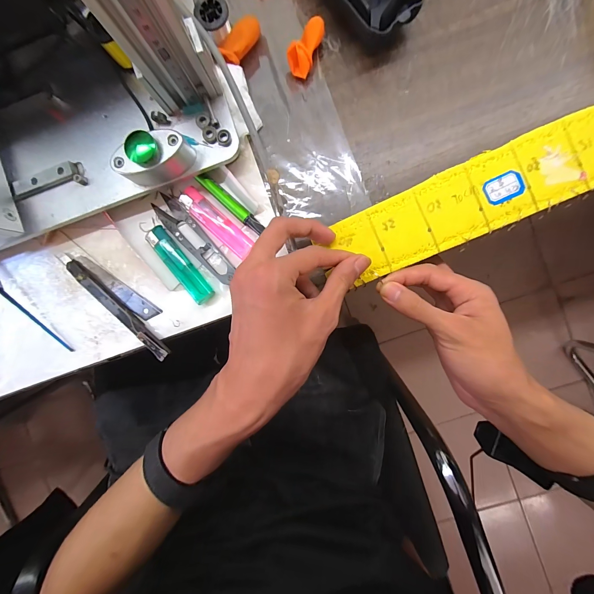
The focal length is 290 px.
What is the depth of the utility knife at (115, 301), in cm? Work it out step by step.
Edges: (64, 256), (167, 356)
True span across the line of sight ≈ 13.0 cm
Span in the image = √((167 − 64)² + (356 − 256)²) = 144 px
Depth = focal length × true span / span in the image = 290 × 13.0 / 144 = 26.2 cm
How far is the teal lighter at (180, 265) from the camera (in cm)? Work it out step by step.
Edges: (150, 229), (208, 300)
True span across the line of sight ≈ 8.2 cm
Span in the image = √((208 − 150)² + (300 − 229)²) = 92 px
Depth = focal length × true span / span in the image = 290 × 8.2 / 92 = 25.8 cm
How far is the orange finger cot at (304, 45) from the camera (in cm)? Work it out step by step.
Edges: (317, 15), (293, 76)
True span across the line of sight ≈ 5.5 cm
Span in the image = √((317 − 293)² + (76 − 15)²) = 66 px
Depth = focal length × true span / span in the image = 290 × 5.5 / 66 = 24.2 cm
